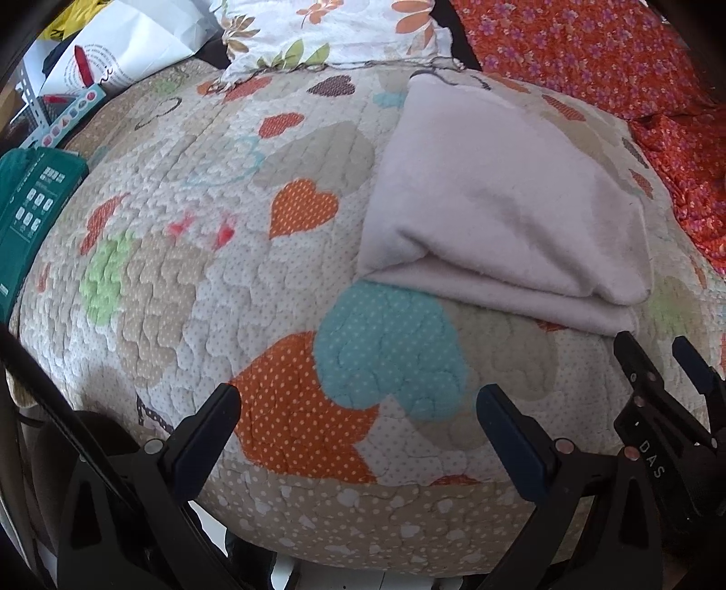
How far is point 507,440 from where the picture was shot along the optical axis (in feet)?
0.24

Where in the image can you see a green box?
(32,204)

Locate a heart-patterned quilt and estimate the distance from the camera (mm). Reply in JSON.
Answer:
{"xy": [227, 282], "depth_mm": 172}

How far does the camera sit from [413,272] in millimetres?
154

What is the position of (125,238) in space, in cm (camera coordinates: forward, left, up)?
(19.9, 23.2, 6.5)

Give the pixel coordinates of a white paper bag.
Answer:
[123, 50]

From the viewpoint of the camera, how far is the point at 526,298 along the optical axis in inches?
5.70

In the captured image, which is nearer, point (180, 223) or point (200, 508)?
point (200, 508)

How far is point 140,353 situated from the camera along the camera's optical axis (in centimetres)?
15.5

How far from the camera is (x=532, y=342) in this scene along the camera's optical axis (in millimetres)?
142

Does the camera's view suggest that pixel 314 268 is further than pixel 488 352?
Yes

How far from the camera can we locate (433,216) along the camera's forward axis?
141mm

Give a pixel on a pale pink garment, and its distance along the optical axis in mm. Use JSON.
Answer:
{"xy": [499, 213], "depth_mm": 145}

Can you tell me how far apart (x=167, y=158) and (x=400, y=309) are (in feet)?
1.13

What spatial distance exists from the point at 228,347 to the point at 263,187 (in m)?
0.14

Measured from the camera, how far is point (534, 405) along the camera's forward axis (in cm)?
12.8

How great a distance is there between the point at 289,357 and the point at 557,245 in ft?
0.57

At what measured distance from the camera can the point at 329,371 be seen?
5.76 inches

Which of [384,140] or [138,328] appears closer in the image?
[138,328]

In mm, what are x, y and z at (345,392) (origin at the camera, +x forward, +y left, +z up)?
(141, 7, -46)

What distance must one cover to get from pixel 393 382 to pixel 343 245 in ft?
0.31
